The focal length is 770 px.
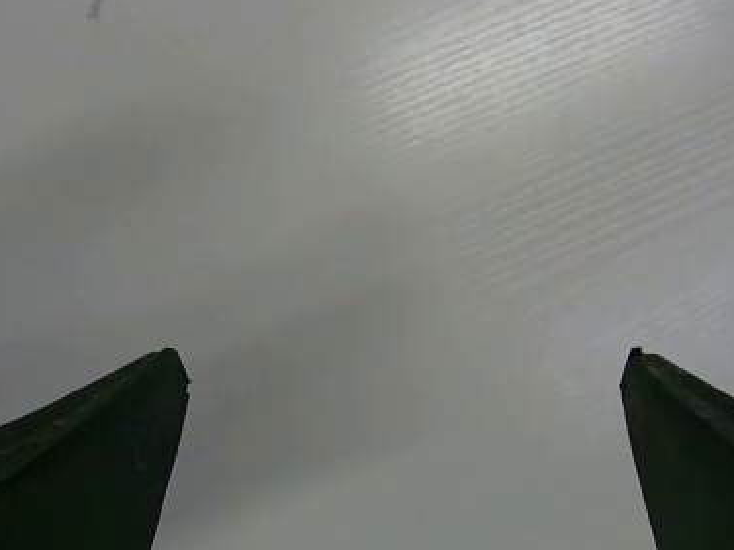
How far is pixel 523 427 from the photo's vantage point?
311 mm

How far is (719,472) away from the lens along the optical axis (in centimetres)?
9.8

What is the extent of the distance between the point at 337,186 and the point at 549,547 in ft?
0.579

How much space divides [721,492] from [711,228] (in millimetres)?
230

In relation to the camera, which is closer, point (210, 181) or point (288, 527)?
point (210, 181)

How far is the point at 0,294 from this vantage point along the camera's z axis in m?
0.286

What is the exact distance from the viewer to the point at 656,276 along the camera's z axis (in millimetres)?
303

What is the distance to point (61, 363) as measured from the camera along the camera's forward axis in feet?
0.959

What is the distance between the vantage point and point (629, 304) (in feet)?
0.999

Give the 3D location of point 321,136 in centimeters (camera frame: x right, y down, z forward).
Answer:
(-1.6, -5.1, 28.4)

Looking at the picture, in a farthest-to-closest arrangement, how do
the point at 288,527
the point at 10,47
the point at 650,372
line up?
1. the point at 288,527
2. the point at 10,47
3. the point at 650,372

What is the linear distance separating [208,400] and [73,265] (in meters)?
0.070

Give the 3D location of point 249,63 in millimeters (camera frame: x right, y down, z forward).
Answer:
(-41, -75, 278)

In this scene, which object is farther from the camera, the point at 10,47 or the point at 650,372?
the point at 10,47

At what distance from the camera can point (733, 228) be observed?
302 millimetres

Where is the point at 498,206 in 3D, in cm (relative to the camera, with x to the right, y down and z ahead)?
(5.1, -2.6, 29.3)

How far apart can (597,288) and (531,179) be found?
0.173 ft

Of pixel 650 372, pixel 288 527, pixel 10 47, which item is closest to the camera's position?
pixel 650 372

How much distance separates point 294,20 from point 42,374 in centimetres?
15.9

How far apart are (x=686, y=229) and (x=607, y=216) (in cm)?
3.4

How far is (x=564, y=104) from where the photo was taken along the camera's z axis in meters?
0.288

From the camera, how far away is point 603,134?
0.955ft

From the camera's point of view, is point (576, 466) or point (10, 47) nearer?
point (10, 47)
